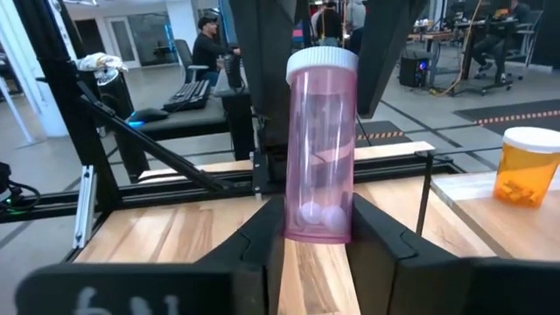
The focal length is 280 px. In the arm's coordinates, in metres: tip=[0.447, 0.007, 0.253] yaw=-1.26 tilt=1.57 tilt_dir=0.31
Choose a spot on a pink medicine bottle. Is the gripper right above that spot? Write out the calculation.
Pink medicine bottle: at (319, 150)
Where the gripper would land: (311, 206)
Offset right in the image ≈ 0.003 m
Offset up in the image ≈ -0.009 m (as if seen from straight overhead; perspective puts the point's pixel above the landing spot)
Image right, in the arm's axes = (cos(yaw), sin(yaw)) = (cos(-1.26), sin(-1.26)) = (0.306, -0.952)
Image up, in the arm's axes = (-sin(yaw), cos(yaw)) = (0.952, 0.306)
Move = offset right · image right + offset up · image up = 0.003 · (0.306, -0.952) + (-0.009) · (0.952, 0.306) = (-0.008, -0.006) m
Goal = tip + move = (0.447, 0.007) + (-0.008, -0.006) = (0.439, 0.001) m
Length of the move = √((-0.008)² + (-0.006)²) = 0.010 m
Lined up (within 0.02 m)? 0.010 < 0.02, so yes
